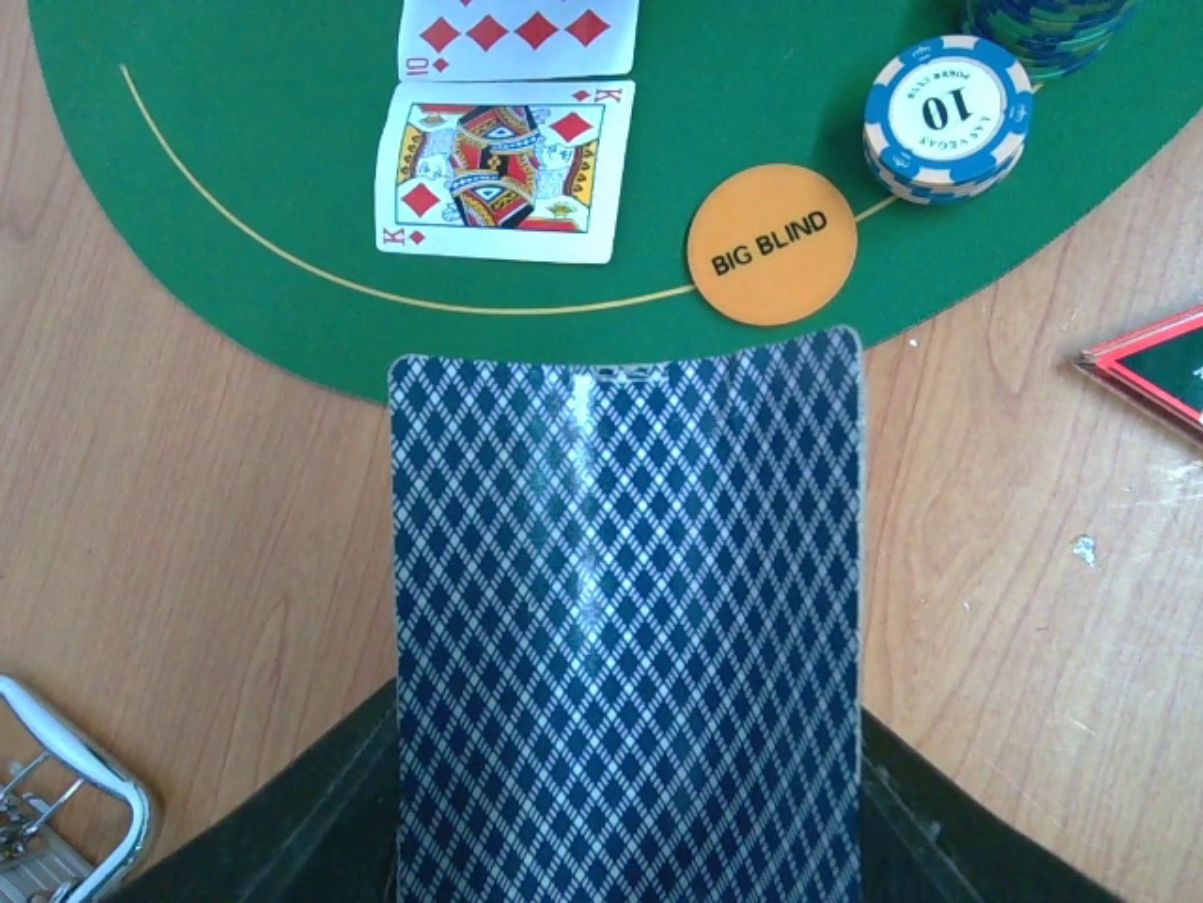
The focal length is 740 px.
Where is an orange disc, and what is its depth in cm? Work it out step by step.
Position in the image: (775, 230)
Edge pixels: (688, 244), (856, 244)
Apparent size = 856 - 688 = 168 px
Actual size ≈ 4.8 cm
Distance = focal length × actual size / apparent size = 740 × 4.8 / 168 = 21.1 cm
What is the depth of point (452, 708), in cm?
8.0
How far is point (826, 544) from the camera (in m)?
0.073
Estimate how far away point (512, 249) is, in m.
0.239
